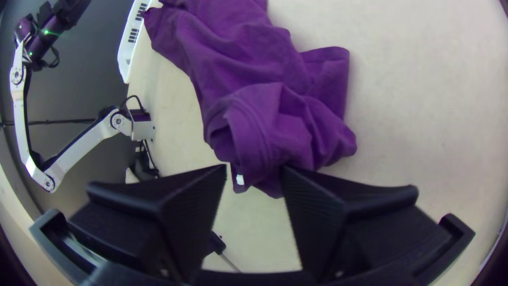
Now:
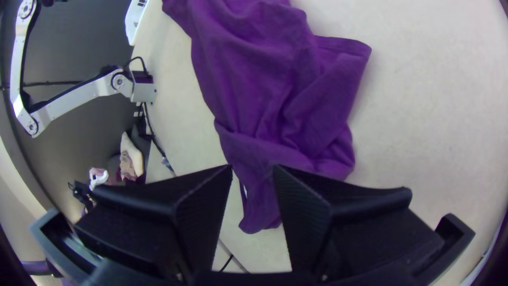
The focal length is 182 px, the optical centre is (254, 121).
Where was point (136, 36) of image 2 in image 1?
[130, 73]
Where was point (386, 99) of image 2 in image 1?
[370, 109]
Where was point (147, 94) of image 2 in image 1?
[147, 131]
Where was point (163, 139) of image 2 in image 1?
[166, 172]
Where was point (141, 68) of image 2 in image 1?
[137, 106]
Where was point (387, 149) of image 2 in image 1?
[379, 156]
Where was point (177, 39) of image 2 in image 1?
[169, 76]
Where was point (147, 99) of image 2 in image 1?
[147, 137]
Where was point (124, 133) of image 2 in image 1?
[127, 169]
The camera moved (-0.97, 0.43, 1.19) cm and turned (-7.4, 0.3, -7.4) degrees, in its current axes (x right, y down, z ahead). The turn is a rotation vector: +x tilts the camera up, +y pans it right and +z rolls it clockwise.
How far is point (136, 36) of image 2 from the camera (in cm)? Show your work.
In image 1: (130, 73)
Lens distortion: too large to triangulate
Estimated depth ~ 49.8 cm
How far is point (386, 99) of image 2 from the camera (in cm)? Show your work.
In image 1: (370, 109)
Lens distortion: too large to triangulate
Estimated depth ~ 13.9 cm
